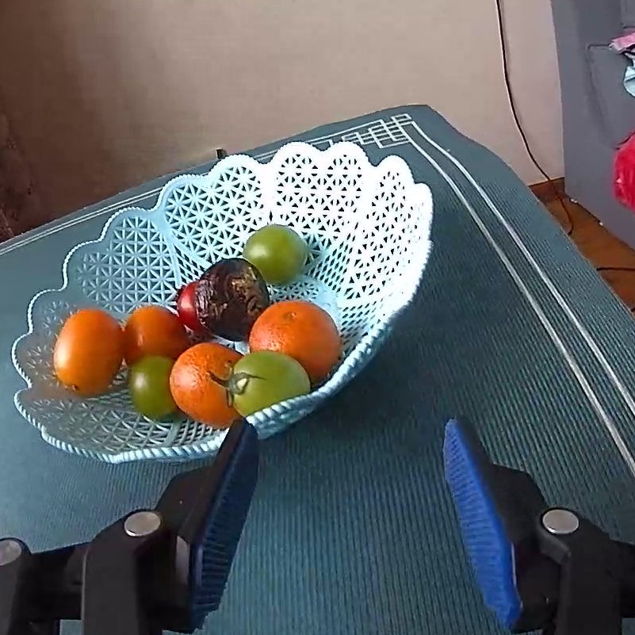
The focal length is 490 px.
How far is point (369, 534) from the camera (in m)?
0.158
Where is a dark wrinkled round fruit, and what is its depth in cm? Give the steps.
Position in the image: (230, 294)
Endpoints: (208, 331), (251, 264)
Span in pixels = sqrt((251 - 208)^2 + (331 - 264)^2) = 80 px
True span: about 3.9 cm
Depth = focal length * true span / span in pixels = 490 * 3.9 / 80 = 23.9 cm
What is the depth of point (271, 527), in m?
0.167
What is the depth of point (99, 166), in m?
1.298
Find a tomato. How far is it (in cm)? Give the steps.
Position in the image: (265, 376)
Endpoints: (229, 391), (299, 365)
Span in pixels = sqrt((299 - 229)^2 + (391 - 365)^2) = 75 px
True span: about 2.7 cm
Depth = focal length * true span / span in pixels = 490 * 2.7 / 75 = 17.6 cm
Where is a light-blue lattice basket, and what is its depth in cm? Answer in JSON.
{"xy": [362, 216], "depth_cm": 26.1}
